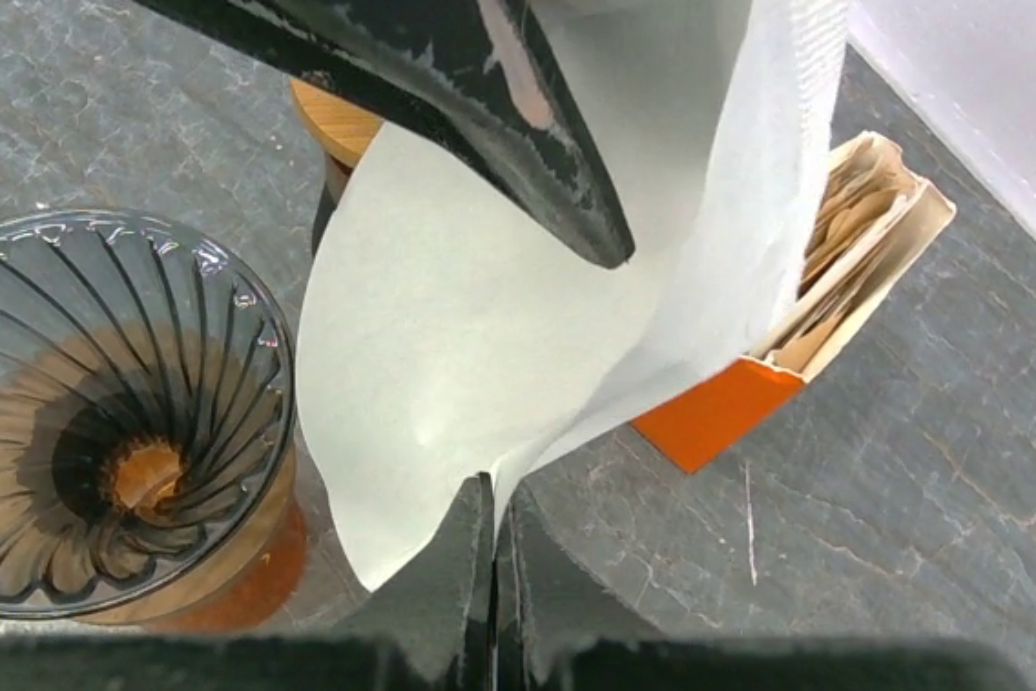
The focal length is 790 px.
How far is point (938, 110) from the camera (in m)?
0.57
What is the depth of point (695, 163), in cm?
12.1
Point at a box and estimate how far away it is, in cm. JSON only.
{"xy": [881, 217], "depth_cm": 35.1}
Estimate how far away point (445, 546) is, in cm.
10.6
